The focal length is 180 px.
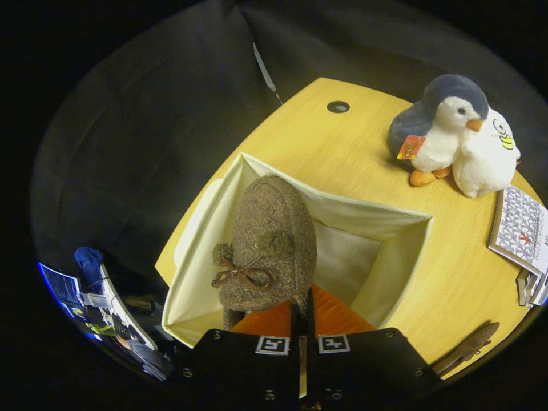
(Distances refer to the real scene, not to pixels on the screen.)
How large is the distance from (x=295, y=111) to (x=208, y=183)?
29.7cm

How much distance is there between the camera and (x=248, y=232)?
0.131 meters

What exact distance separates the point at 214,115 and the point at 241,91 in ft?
0.509

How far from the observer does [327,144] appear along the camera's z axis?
0.341 meters

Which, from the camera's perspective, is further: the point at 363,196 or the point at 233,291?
the point at 363,196

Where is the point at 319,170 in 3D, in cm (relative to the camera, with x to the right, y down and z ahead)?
(8.0, -7.2, 31.9)

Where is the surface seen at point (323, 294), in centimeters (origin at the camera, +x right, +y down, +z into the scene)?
(3.4, 7.4, 11.6)

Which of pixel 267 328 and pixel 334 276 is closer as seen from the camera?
pixel 267 328

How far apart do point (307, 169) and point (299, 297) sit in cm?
27.0

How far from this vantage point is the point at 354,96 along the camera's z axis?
0.394m

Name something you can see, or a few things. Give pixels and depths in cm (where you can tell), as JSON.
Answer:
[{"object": "open cream fabric storage box", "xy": [365, 214]}, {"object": "brown fuzzy shoe", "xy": [269, 239], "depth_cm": 11.7}, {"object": "white plush", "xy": [489, 157]}, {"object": "wooden table", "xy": [446, 285], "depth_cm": 16.4}]

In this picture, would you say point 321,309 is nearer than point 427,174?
Yes

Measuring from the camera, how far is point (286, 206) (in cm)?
12.9

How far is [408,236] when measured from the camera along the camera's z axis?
13.1 centimetres

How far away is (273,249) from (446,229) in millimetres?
298

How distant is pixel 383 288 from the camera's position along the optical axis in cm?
13.1

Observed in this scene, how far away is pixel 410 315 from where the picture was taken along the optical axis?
0.169m

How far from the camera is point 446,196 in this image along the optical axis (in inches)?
8.70
